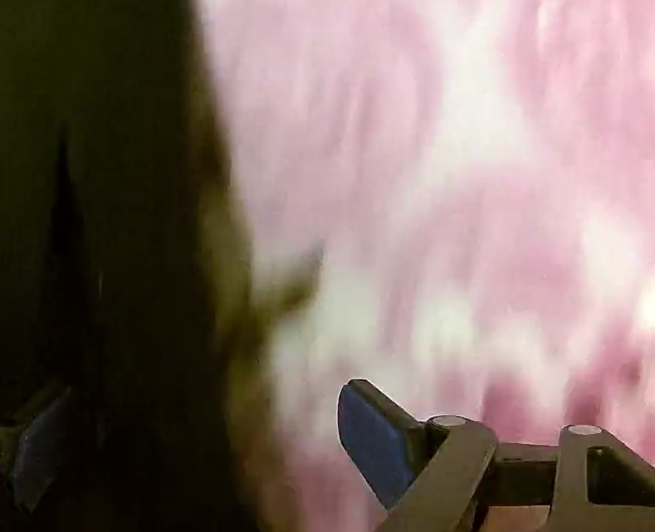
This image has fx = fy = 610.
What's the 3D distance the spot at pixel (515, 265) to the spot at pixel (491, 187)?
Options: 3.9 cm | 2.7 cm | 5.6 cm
2.7 cm

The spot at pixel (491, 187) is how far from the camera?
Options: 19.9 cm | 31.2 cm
19.9 cm

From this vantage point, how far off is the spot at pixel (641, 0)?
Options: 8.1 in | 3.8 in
8.1 in

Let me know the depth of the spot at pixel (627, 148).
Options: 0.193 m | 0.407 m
0.193 m

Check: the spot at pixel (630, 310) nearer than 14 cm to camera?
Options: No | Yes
No

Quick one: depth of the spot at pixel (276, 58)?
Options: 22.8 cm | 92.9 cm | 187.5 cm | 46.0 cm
22.8 cm

